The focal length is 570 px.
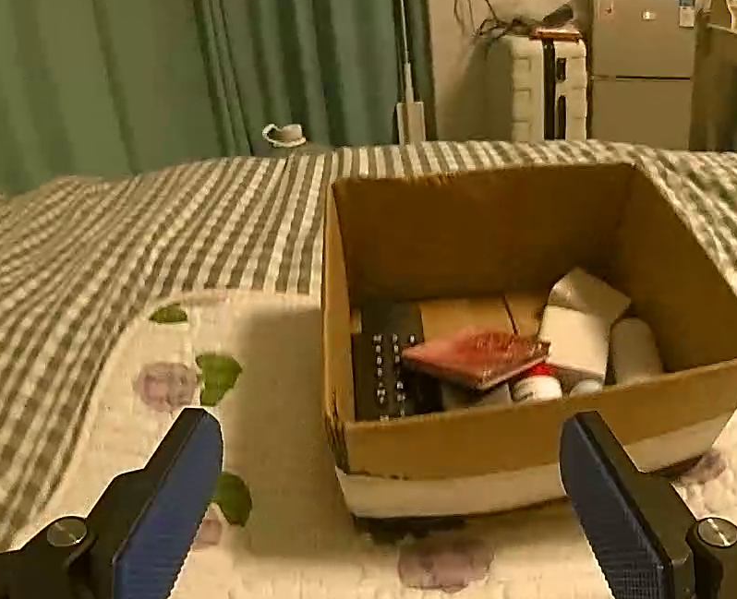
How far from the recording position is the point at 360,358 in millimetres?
367

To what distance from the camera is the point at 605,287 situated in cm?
38.8

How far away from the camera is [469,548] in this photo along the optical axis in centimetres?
27.9

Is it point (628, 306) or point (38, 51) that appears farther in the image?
point (38, 51)

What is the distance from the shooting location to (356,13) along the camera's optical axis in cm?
206.0

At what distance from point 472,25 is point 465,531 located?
2100 millimetres

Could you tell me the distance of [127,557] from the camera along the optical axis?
2.85 inches

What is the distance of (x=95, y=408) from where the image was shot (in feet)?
1.095

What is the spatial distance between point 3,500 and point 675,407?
354 mm

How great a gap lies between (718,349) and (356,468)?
0.209 m

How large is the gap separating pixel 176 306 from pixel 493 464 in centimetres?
27.1

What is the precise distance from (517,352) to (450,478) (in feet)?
0.333

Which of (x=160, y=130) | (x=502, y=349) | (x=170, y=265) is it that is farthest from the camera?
(x=160, y=130)

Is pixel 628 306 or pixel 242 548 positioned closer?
pixel 242 548

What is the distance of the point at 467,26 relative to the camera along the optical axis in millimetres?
1997

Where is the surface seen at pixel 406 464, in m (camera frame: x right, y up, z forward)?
(0.016, -0.071, 0.238)

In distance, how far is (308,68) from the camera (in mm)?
2167

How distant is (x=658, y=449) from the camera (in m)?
0.262

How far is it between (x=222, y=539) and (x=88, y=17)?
4.970 ft

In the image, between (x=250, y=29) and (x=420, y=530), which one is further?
(x=250, y=29)

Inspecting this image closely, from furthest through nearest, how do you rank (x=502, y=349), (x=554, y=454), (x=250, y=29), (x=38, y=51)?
1. (x=250, y=29)
2. (x=38, y=51)
3. (x=502, y=349)
4. (x=554, y=454)

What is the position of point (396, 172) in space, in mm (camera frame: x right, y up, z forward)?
(29, 130, 573)

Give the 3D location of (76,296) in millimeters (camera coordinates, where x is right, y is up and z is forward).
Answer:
(-231, 0, 408)
